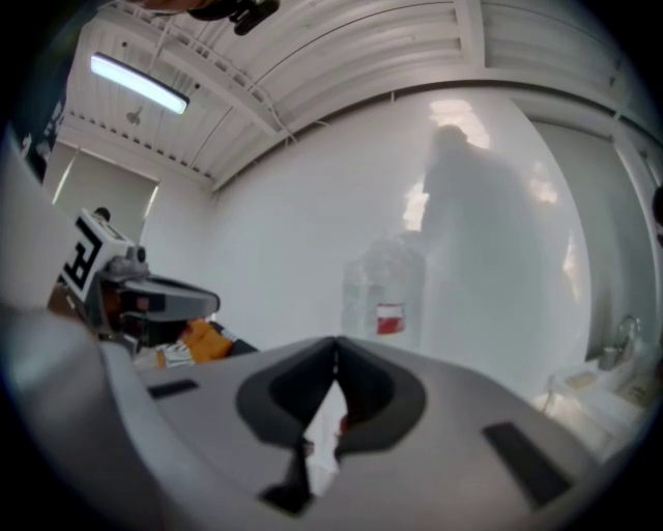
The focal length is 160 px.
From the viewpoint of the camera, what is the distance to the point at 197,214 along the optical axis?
2.075 meters

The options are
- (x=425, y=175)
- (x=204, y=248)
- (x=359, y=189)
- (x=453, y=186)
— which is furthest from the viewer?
(x=204, y=248)

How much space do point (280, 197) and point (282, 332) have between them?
1138 mm

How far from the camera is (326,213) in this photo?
1.013 metres

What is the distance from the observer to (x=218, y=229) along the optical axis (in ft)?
6.593

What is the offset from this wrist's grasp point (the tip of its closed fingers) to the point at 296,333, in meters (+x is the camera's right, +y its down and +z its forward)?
(-0.249, 0.413, 0.832)

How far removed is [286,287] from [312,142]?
137.6 cm

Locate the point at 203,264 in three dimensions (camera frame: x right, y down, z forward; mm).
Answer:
(-2172, 61, 2100)

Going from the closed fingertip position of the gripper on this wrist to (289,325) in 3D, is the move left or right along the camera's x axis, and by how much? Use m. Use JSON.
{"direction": "left", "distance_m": 0.307}

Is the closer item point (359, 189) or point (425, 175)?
point (425, 175)

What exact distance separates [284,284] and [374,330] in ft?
2.551

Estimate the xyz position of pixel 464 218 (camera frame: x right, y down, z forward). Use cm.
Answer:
(61.0, -20.5, 60.7)

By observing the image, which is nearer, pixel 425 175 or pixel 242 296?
pixel 425 175

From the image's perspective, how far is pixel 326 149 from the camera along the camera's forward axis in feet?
3.850

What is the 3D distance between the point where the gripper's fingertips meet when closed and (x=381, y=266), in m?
0.475

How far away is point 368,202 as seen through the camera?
0.879 m

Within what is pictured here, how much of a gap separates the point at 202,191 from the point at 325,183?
2.634m

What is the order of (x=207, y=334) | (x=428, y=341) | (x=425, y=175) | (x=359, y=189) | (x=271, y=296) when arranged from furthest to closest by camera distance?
(x=207, y=334) → (x=271, y=296) → (x=359, y=189) → (x=425, y=175) → (x=428, y=341)

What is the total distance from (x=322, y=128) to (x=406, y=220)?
53.40 inches

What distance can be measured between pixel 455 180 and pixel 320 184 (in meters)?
0.888

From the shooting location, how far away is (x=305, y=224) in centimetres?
109.0

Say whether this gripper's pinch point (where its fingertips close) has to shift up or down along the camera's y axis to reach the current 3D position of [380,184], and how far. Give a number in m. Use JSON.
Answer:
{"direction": "up", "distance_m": 0.516}

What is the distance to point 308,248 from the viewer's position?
103.0 cm

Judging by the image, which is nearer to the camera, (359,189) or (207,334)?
(359,189)

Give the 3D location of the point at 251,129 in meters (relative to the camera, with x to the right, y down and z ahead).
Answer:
(-1.049, -1.626, 1.436)

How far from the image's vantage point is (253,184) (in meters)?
1.708

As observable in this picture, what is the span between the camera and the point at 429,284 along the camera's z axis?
0.641m
